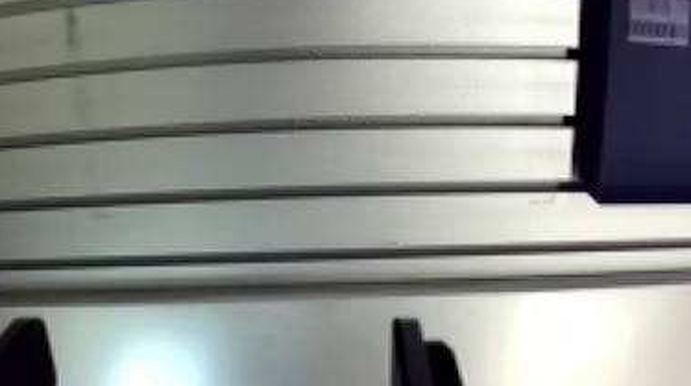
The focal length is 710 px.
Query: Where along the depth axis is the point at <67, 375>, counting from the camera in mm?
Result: Approx. 541 millimeters.
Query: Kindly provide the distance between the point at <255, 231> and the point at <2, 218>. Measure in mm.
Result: Approx. 202 millimeters.
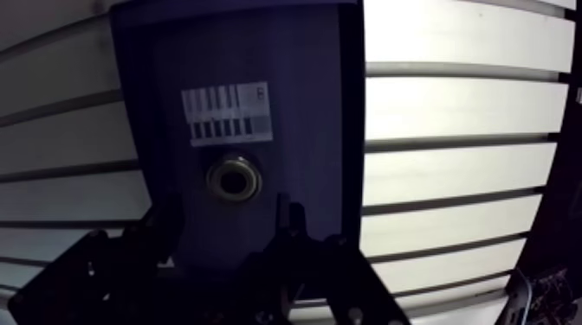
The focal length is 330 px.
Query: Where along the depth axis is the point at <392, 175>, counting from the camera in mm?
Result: Approx. 217 millimeters.
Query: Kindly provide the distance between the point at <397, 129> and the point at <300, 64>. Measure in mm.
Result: Approx. 74 millimeters.
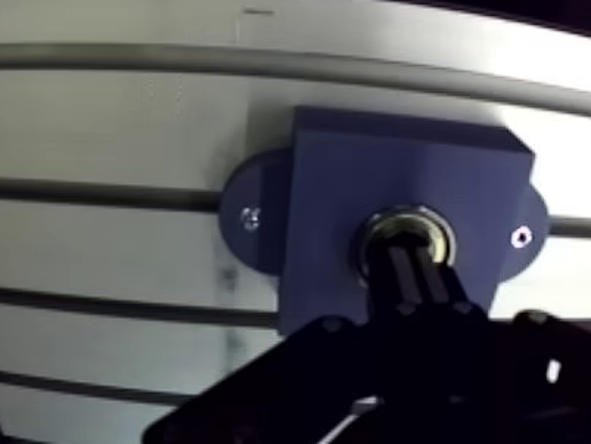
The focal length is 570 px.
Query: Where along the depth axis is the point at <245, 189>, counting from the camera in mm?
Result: Approx. 184 millimeters.
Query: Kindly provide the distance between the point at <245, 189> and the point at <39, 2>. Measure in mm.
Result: Approx. 94 millimeters.
